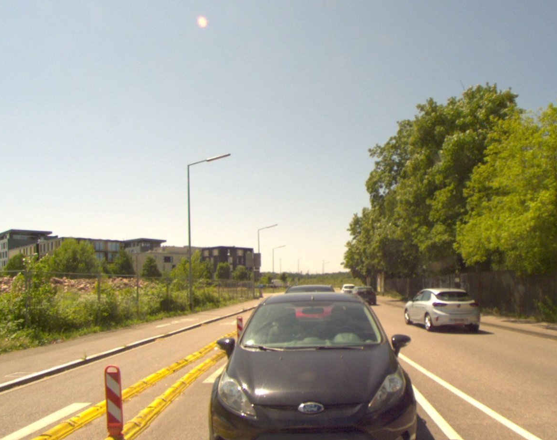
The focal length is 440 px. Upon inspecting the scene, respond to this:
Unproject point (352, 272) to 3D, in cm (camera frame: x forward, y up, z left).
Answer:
(6805, -830, -1205)

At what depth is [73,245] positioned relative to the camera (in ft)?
224

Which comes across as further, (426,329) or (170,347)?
(426,329)

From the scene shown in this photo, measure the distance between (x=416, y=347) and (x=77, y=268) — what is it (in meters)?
64.7

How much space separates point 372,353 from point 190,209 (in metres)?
22.2

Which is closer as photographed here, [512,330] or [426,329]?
[512,330]

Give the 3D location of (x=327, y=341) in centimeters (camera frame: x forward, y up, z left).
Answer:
(498, -143, -59)

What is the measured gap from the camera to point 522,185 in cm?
1399

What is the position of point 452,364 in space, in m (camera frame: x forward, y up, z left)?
(8.37, -2.96, -3.64)

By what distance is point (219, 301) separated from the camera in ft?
105

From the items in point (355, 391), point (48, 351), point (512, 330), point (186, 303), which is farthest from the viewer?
point (186, 303)

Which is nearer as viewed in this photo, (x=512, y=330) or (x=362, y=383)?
(x=362, y=383)

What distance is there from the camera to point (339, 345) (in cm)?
489

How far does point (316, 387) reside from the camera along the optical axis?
314 centimetres

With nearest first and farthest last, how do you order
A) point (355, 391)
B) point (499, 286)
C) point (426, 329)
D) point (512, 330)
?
point (355, 391) → point (512, 330) → point (426, 329) → point (499, 286)

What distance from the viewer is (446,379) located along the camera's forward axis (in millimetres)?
6939

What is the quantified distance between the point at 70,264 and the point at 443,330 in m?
64.4

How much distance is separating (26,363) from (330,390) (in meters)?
9.11

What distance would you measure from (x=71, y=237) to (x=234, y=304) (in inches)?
1732

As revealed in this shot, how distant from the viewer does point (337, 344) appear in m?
4.71

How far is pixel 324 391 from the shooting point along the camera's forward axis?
10.5ft

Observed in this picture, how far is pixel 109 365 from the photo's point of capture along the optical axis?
9.65 m

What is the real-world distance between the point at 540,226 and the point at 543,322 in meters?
3.98
